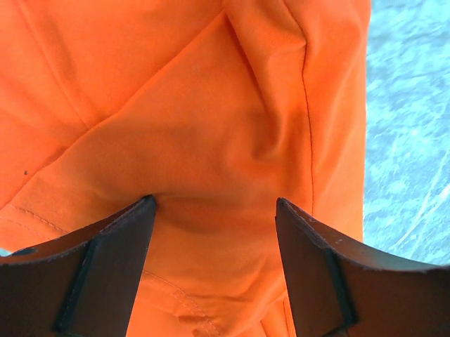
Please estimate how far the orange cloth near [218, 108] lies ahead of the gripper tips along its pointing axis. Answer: 3.4 centimetres.
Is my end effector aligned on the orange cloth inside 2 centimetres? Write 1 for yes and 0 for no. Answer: 0
